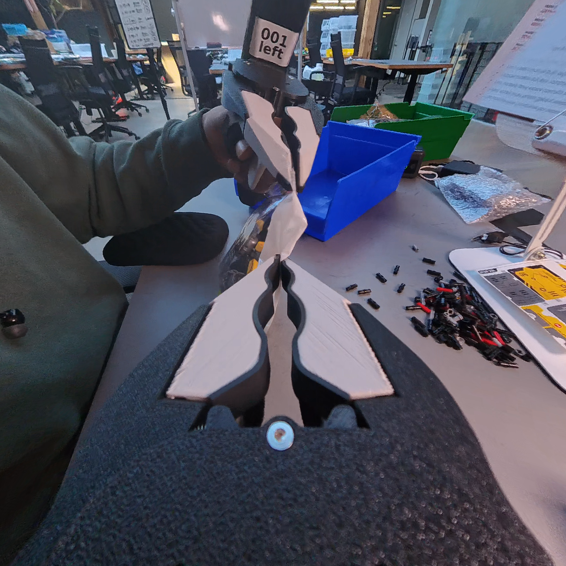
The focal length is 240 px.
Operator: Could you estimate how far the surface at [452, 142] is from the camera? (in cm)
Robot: 61.7 cm
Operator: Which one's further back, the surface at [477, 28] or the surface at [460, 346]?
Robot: the surface at [477, 28]
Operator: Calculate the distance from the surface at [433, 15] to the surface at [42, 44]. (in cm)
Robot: 659.1 cm
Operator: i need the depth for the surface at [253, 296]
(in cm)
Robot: 10.1 cm
